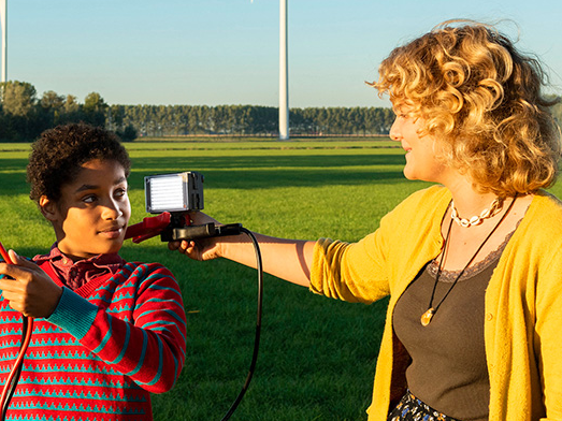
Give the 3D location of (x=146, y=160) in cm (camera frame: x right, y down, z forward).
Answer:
(-845, -312, 5496)

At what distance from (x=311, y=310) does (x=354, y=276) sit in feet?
23.8

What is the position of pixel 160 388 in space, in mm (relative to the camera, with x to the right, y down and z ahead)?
(-282, 411, 2082)

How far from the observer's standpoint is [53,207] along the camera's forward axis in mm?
2502

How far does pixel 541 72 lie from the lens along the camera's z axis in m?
2.46

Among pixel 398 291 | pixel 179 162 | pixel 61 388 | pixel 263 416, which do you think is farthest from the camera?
pixel 179 162

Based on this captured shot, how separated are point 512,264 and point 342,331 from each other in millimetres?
7188

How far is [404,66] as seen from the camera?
2.46 m

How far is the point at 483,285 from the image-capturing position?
7.86 ft

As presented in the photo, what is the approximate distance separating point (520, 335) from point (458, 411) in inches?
12.7

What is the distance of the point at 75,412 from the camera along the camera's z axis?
223cm

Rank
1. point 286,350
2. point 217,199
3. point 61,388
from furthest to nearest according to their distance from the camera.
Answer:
point 217,199
point 286,350
point 61,388

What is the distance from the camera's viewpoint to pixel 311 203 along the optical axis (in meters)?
25.2

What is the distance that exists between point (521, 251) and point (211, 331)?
718 centimetres

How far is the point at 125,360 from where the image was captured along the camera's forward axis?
2.00 m

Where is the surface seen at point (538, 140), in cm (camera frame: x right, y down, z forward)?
(67, -19, 239)

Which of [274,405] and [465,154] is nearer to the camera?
[465,154]

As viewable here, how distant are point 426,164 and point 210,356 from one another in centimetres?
594

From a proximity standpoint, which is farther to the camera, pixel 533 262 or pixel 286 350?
pixel 286 350

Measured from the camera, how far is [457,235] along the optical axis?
2609mm

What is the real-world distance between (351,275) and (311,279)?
15 centimetres

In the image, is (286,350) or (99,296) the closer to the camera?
(99,296)

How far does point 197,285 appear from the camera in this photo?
38.4 ft
